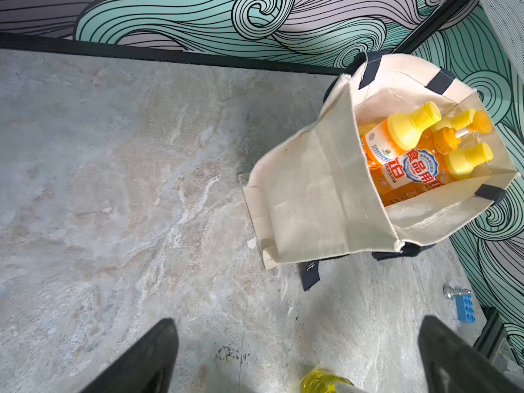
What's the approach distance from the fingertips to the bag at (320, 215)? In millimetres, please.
168

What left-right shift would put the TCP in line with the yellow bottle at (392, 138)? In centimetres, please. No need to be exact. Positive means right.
+13

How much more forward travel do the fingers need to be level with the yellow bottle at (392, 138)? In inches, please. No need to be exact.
11

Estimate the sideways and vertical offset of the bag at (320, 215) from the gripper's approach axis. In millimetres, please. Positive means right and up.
(+25, -65)

